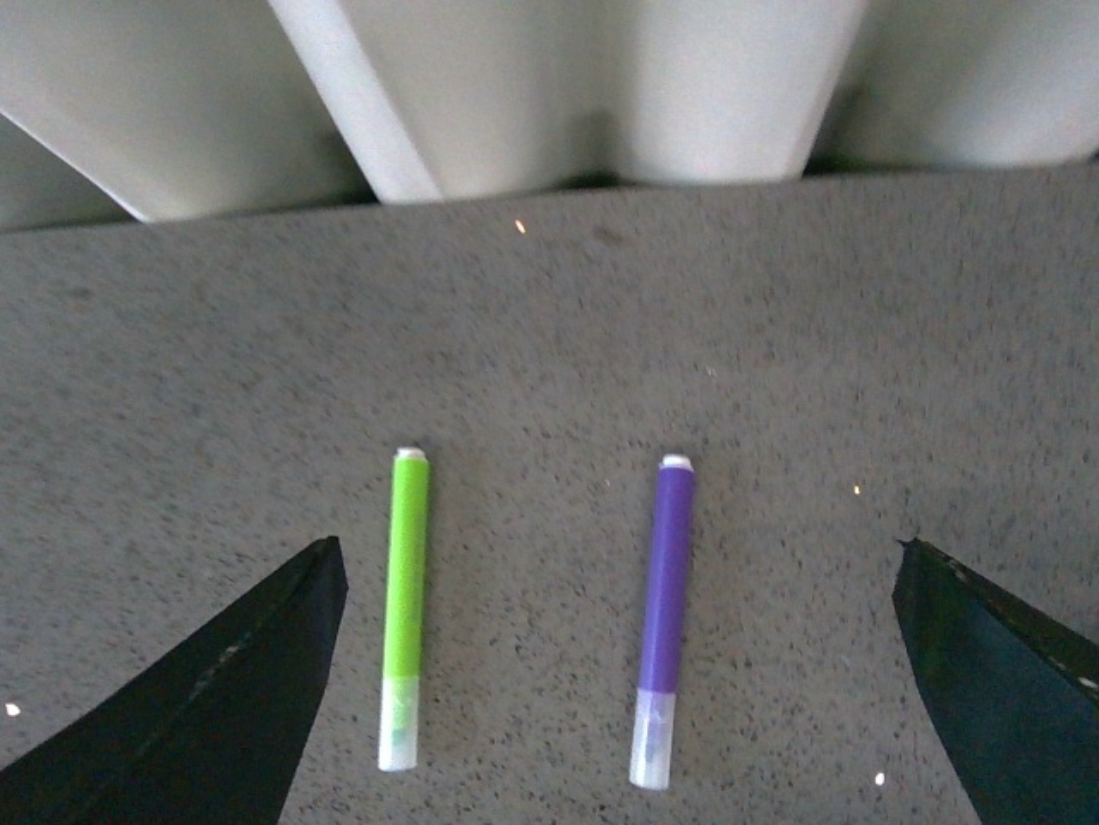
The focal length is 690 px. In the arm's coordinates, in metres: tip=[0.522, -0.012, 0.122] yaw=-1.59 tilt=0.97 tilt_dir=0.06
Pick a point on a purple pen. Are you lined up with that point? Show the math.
Purple pen: at (649, 760)
Spot straight below the gripper: (614, 682)
Offset right in the picture ~ 0.013 m
Offset up in the picture ~ -0.029 m
Picture right, in the arm's axes = (cos(yaw), sin(yaw)) = (cos(-1.59), sin(-1.59)) = (-0.019, -1.000)
Picture up, in the arm's axes = (-sin(yaw), cos(yaw)) = (1.000, -0.019)
Move = offset right * picture right + offset up * picture up = 0.013 * (-0.019, -1.000) + (-0.029) * (1.000, -0.019) = (-0.029, -0.012) m
Goal = tip + move = (0.522, -0.012) + (-0.029, -0.012) = (0.493, -0.024) m
Distance to move = sqrt((-0.029)**2 + (-0.012)**2) = 0.031 m
Lined up (within 0.02 m)? 0.031 >= 0.02, so no
